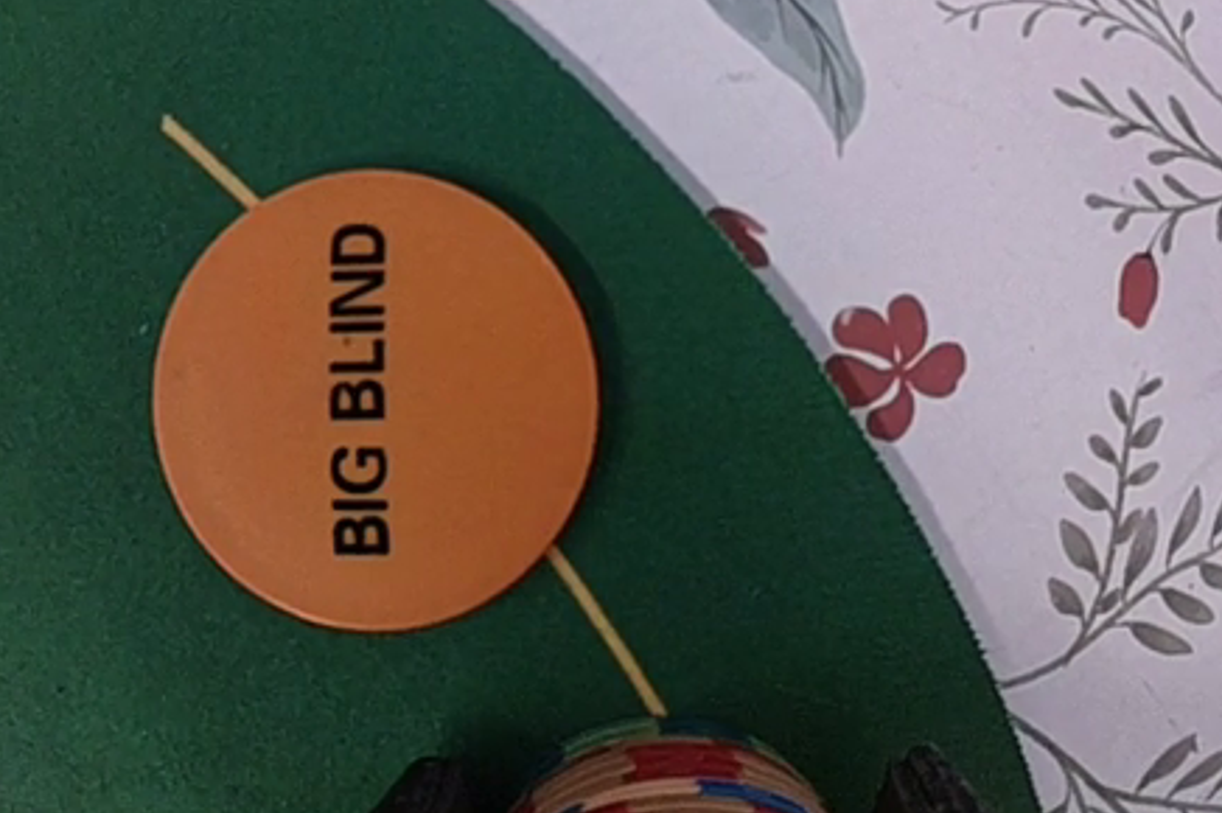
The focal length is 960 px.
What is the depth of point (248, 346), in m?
0.096
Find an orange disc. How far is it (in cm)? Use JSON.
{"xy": [374, 368], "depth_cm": 9.7}
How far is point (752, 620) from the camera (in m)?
0.100
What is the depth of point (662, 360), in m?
0.103
